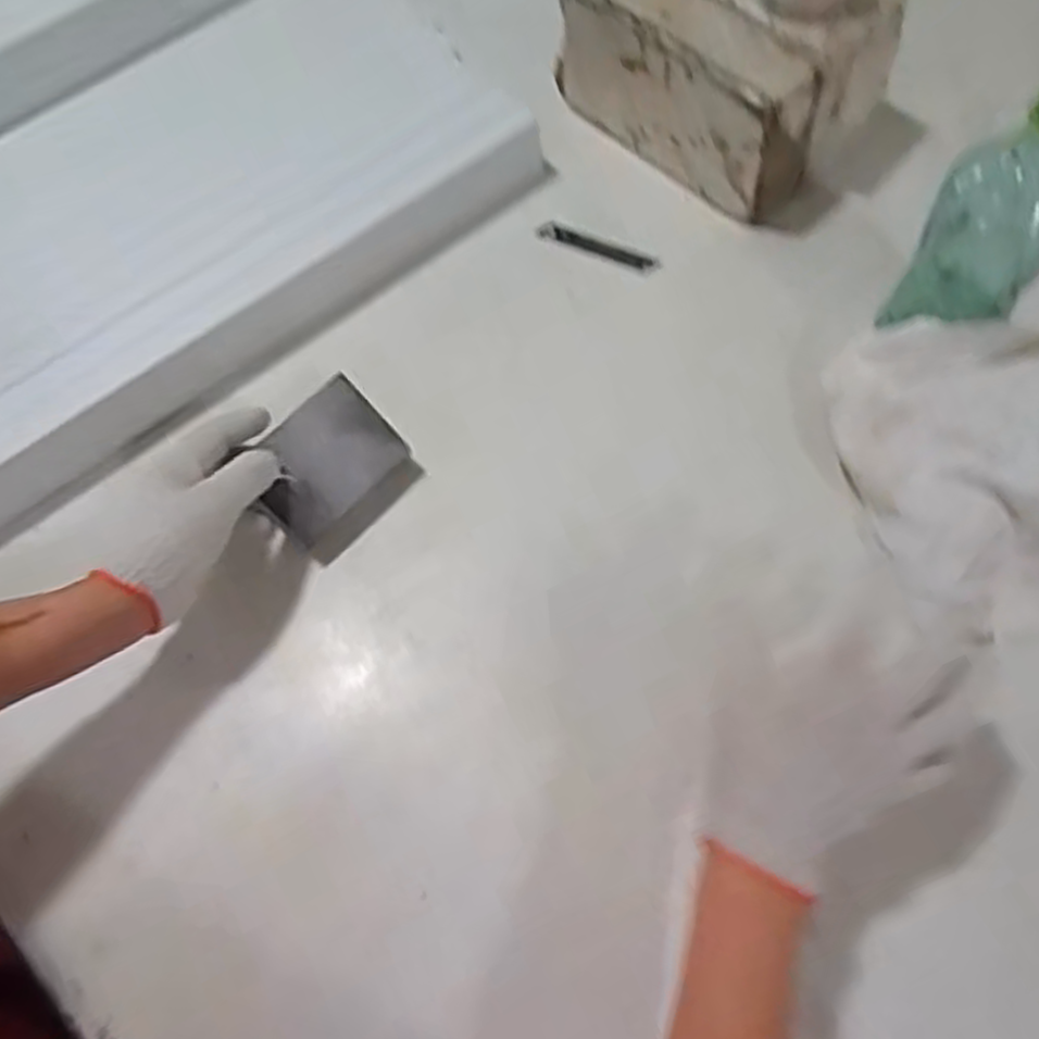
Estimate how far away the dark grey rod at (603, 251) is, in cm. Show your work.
Edges: (538, 227), (657, 268)
Physical size ≈ 9.8 cm
Size in pixels = √((657 - 538)² + (268 - 227)²) = 126 px
Focal length ≈ 820 px
Distance from the camera = focal length × physical size / size in pixels = 820 × 9.8 / 126 = 63.8 cm
